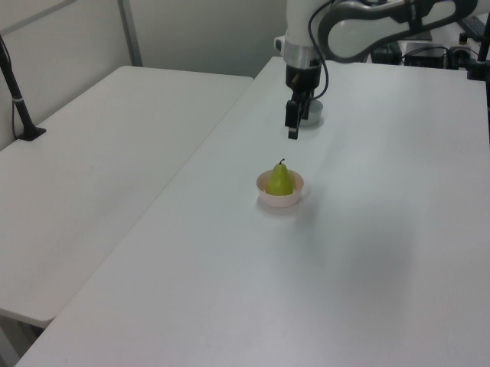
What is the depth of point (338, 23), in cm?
79.5
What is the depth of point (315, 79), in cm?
97.8
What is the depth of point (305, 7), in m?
0.871
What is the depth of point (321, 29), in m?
0.825
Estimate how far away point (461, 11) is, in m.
0.758
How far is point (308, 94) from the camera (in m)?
1.035
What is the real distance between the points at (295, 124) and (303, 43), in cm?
17.0
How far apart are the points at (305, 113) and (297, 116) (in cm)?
12.6
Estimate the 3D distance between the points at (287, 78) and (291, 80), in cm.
1.3
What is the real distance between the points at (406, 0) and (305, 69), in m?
0.259
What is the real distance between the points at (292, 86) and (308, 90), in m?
0.033
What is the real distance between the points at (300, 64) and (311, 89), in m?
0.067
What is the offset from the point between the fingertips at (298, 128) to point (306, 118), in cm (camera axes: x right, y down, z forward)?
2.3, -2.5, 2.8
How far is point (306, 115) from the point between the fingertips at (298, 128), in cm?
4.5
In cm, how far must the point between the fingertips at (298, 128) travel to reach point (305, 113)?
4.6
